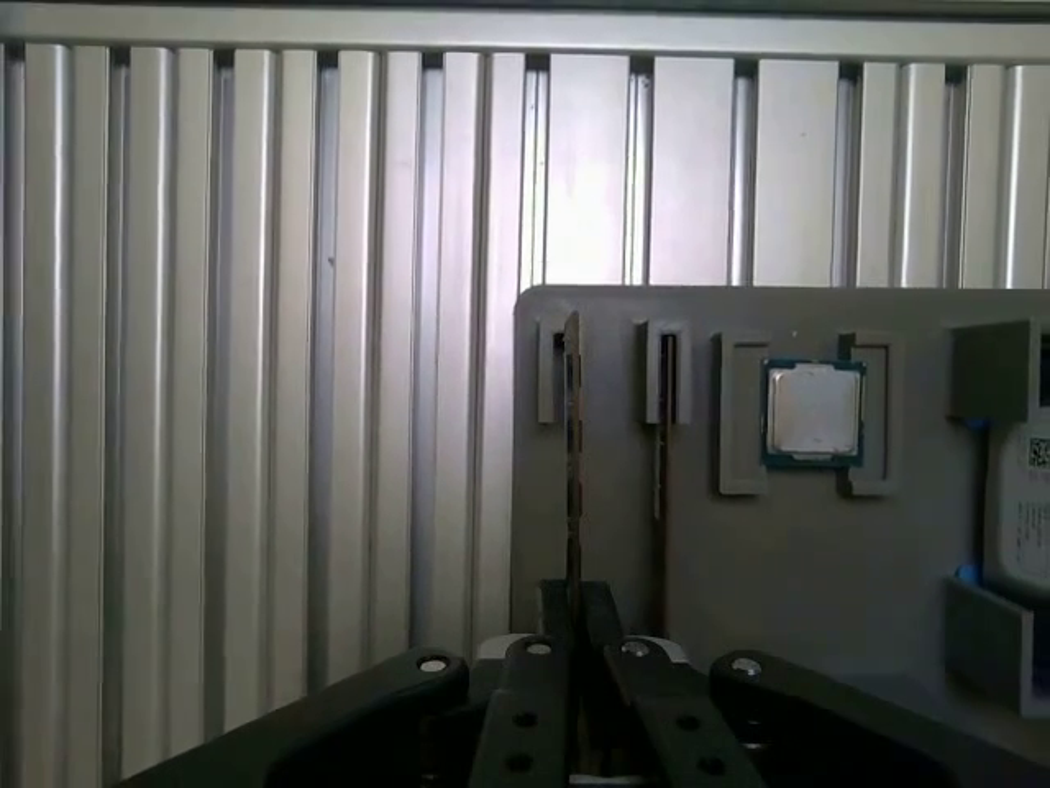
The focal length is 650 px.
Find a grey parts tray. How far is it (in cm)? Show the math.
Pixel: (822, 567)
Endpoints: (514, 520), (977, 525)
Size in pixels = √((977 − 514)² + (525 − 520)²) = 463 px
Real size ≈ 17.0 cm
Distance from the camera = focal length × real size ÷ size in pixels = 650 × 17.0 ÷ 463 = 23.9 cm
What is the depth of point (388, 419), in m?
0.245
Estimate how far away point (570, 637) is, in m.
0.125
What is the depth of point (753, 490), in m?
0.228
